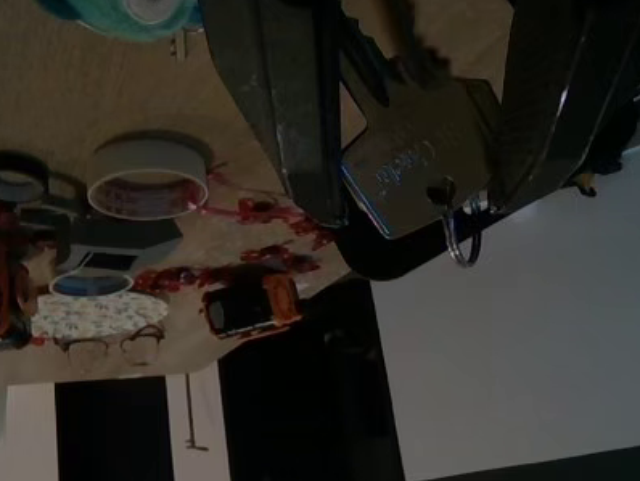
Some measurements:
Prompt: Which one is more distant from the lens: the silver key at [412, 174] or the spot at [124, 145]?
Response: The spot at [124, 145]

